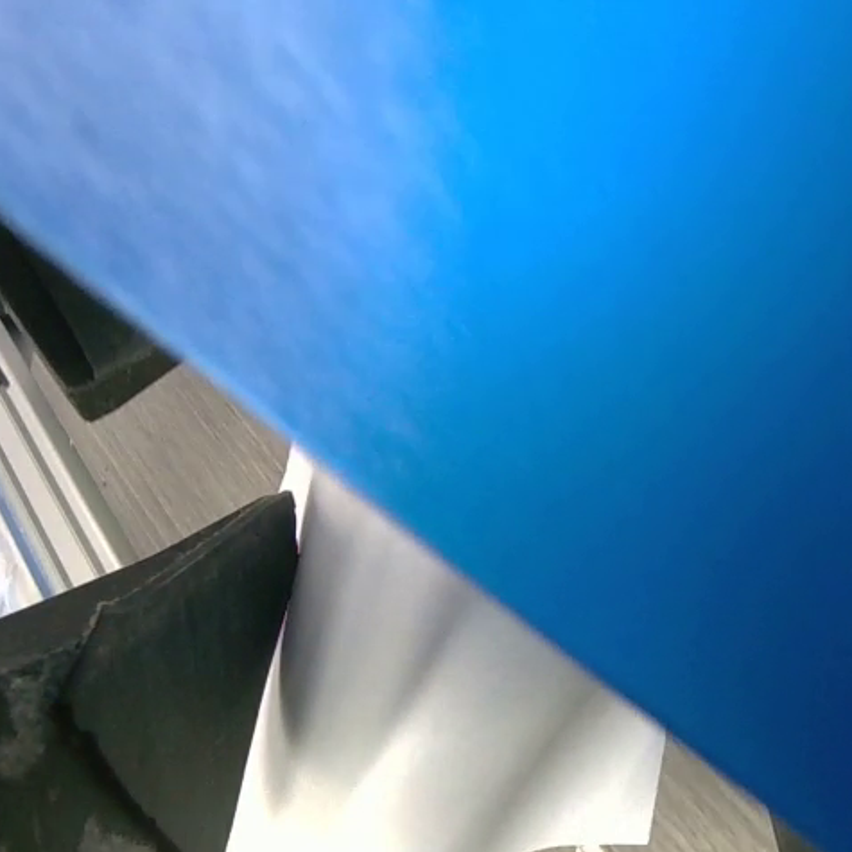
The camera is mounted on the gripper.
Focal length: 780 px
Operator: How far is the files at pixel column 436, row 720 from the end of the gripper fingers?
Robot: around 57 millimetres
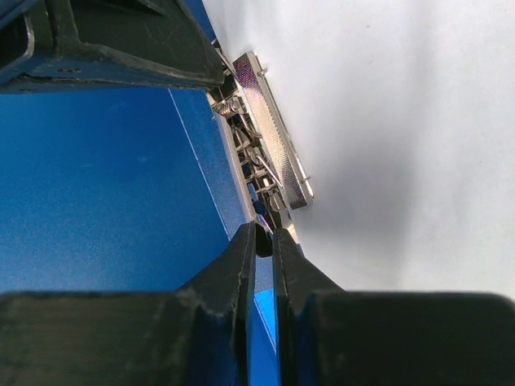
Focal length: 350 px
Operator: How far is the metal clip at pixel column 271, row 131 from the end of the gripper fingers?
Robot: around 44 millimetres
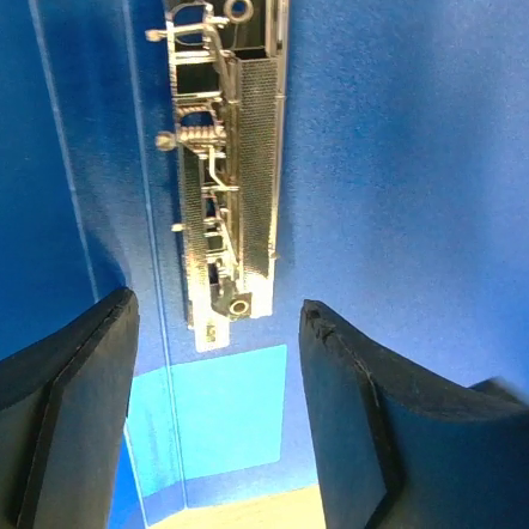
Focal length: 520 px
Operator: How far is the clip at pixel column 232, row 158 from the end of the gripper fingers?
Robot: around 43 millimetres
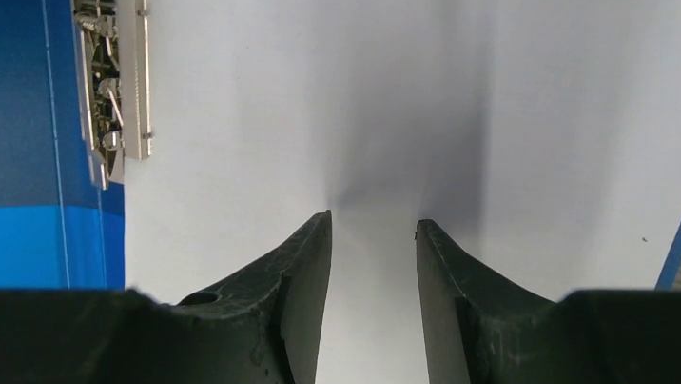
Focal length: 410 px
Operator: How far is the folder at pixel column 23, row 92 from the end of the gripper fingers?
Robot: around 137 millimetres
